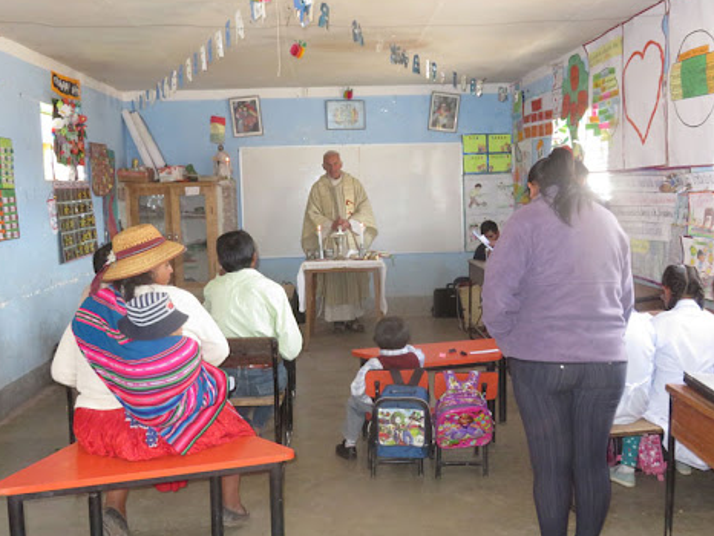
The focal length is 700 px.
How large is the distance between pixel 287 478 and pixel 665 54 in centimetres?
333

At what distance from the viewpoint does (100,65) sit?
6139 millimetres

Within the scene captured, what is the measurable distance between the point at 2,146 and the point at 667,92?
4.33m

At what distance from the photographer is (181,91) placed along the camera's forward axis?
25.7 ft

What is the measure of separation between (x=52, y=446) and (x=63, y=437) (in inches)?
5.9

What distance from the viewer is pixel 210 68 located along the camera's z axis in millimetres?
6428

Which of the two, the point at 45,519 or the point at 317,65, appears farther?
the point at 317,65

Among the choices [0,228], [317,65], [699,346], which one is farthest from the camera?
[317,65]

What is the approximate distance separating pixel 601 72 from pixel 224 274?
336 centimetres

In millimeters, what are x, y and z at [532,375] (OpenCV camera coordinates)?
(572, 352, 2277)

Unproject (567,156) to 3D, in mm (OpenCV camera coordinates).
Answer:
(684, -360, 2242)

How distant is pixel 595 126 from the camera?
5392mm

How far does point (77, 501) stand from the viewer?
3381 millimetres

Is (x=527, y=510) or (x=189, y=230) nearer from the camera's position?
(x=527, y=510)

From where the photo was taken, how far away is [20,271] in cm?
507

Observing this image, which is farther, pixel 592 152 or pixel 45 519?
pixel 592 152

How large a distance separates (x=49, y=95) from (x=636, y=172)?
459 cm

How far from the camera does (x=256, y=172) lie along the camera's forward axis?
7964mm

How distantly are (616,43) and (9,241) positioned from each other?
4.46 meters

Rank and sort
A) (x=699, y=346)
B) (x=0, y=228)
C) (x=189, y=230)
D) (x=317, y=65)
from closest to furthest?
(x=699, y=346), (x=0, y=228), (x=317, y=65), (x=189, y=230)

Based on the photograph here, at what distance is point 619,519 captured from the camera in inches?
115

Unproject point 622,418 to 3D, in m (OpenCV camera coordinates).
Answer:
(1.16, 0.66, 3.03)

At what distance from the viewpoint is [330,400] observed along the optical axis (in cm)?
481
